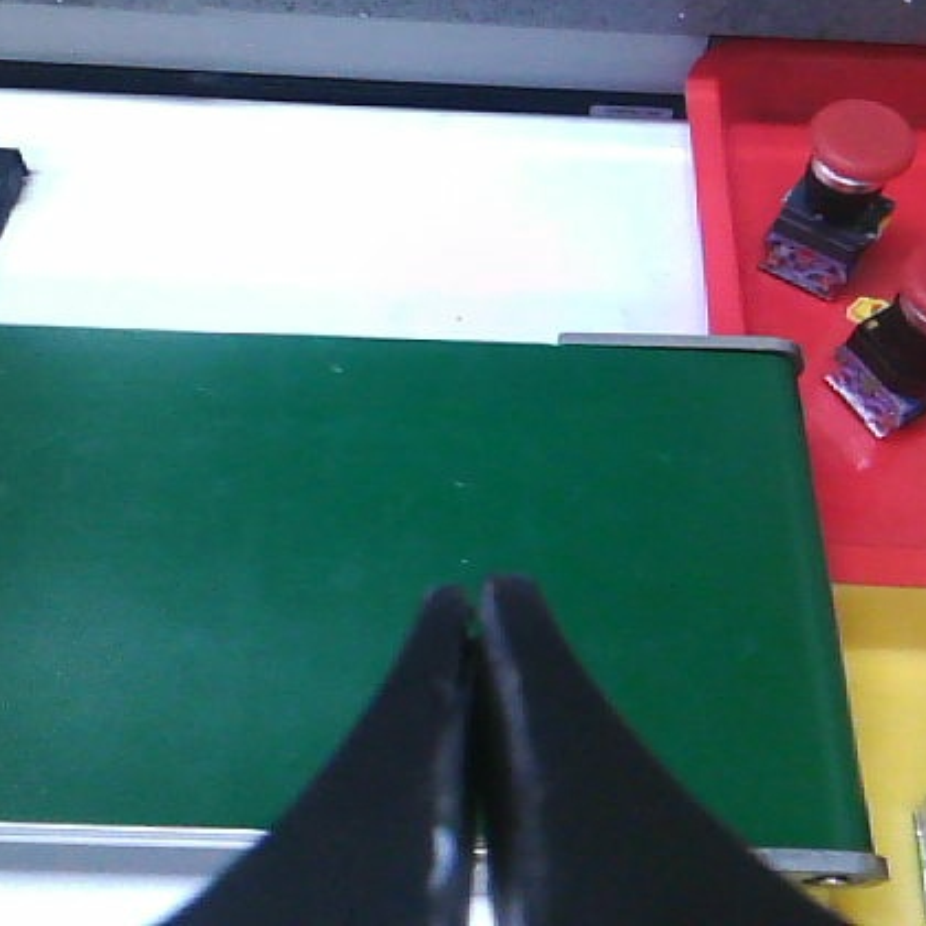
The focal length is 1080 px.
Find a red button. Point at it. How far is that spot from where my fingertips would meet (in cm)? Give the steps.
Where the fingertips would meet: at (497, 669), depth ≈ 11.7 cm
Red button: at (860, 137), depth ≈ 38.7 cm
Ahead = object depth - fingertip depth = 38.7 - 11.7 = 27.0 cm
Right of the fingertips ≈ 13.6 cm
Down from the fingertips ≈ -11.5 cm
Distance = √(ahead² + right² + down²) = √(27.0² + 13.6² + (-11.5)²) = 32.3 cm
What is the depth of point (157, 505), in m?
0.31
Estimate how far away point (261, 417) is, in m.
0.33
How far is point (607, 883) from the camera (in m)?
0.06
